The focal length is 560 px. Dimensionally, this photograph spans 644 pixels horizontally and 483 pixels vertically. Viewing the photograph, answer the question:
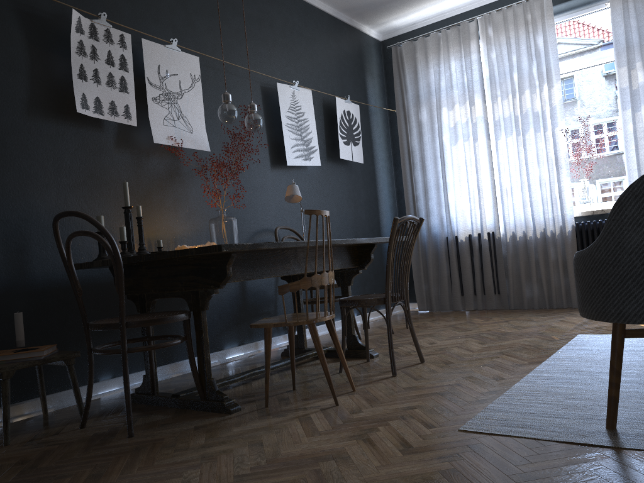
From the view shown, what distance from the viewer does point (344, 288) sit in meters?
3.51

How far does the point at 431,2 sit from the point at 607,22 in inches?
62.3

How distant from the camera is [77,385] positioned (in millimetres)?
2527

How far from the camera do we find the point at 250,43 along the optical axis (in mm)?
4329

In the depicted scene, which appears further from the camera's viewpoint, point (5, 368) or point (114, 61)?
point (114, 61)

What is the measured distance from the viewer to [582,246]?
193 inches

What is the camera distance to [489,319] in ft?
15.4

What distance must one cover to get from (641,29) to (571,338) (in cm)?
273

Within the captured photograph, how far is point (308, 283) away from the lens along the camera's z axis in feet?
7.84

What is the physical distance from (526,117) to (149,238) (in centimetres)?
351

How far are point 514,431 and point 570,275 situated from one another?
342cm

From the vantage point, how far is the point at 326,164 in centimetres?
503

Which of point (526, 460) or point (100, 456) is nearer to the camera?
point (526, 460)

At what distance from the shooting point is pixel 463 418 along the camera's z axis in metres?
2.04

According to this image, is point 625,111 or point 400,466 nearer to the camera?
point 400,466

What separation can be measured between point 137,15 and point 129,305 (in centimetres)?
180

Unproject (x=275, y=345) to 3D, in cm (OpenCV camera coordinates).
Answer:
(-35, 72, 421)

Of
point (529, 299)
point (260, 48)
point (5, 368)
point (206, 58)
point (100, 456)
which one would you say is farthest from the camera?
point (529, 299)

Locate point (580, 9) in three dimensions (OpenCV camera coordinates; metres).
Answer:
(2.37, -2.21, 5.10)

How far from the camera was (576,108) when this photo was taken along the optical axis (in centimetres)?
517

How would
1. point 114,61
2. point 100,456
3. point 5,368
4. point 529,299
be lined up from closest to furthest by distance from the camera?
1. point 100,456
2. point 5,368
3. point 114,61
4. point 529,299

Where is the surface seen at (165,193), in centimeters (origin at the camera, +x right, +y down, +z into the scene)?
(-99, -36, 354)

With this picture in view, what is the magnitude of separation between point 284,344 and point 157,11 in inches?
98.0
